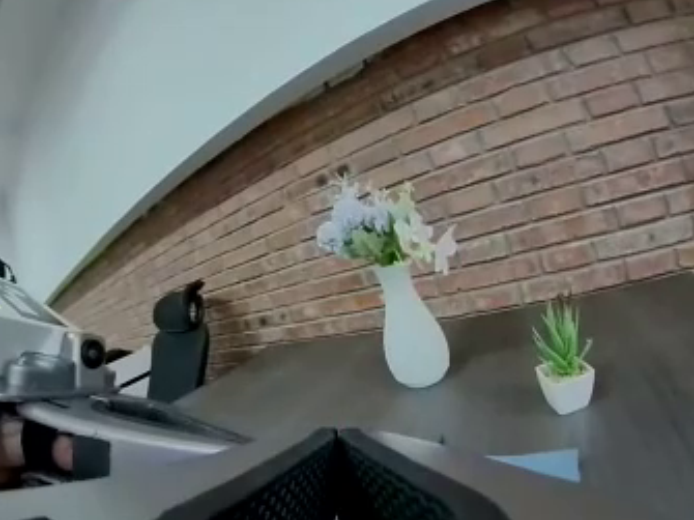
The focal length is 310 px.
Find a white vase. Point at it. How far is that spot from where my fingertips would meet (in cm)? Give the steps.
Where the fingertips would meet: at (323, 422), depth ≈ 10.7 cm
White vase: at (417, 351), depth ≈ 47.6 cm
Forward = object depth − fingertip depth = 47.6 − 10.7 = 36.9 cm
Right of the fingertips ≈ 12.4 cm
Down from the fingertips ≈ 6.5 cm
Straight-line distance = √(forward² + right² + down²) = √(36.9² + 12.4² + 6.5²) = 39.5 cm
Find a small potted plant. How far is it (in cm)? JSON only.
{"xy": [564, 371], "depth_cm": 30.0}
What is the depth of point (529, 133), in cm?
59.7
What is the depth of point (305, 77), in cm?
70.5
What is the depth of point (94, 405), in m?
0.12
